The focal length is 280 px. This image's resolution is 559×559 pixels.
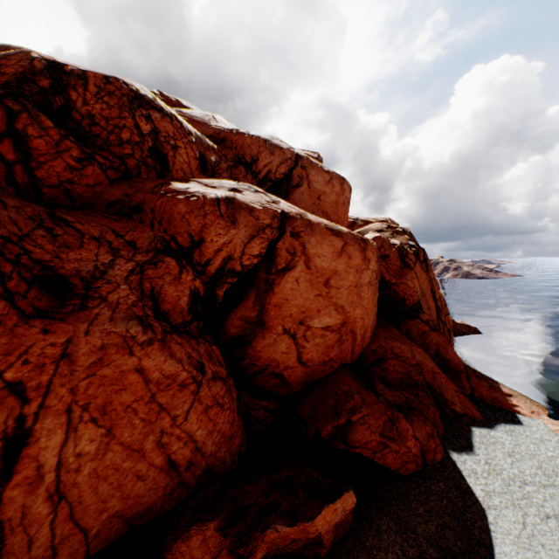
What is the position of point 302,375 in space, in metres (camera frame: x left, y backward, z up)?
(-1.40, -16.94, -5.80)

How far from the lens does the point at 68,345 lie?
29.8 ft

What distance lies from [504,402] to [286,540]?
67.1ft

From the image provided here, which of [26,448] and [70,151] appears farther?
[70,151]

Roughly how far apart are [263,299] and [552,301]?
80088mm

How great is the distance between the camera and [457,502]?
1166 cm

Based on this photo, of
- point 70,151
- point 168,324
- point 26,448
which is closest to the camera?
point 26,448

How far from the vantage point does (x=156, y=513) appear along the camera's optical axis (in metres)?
9.92

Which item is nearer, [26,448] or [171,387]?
[26,448]

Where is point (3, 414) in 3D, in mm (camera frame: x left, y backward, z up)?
(7545, -7652, -3695)

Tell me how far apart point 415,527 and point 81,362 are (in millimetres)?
13456

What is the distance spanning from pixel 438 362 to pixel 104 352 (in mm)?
22738

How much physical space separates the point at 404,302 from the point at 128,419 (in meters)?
21.7

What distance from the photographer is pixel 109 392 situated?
373 inches

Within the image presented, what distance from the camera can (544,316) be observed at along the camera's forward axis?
50562 millimetres

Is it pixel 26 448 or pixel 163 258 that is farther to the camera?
pixel 163 258

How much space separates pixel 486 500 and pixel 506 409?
441 inches

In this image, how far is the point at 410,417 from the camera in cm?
1461

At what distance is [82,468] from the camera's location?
876 centimetres

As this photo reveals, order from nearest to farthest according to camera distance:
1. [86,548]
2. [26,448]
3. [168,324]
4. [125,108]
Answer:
[26,448] → [86,548] → [168,324] → [125,108]

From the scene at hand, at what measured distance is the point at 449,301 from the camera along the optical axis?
229ft

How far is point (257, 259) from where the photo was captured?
50.0ft

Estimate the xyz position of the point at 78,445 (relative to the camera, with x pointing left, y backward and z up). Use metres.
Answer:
(6.30, -8.75, -5.18)
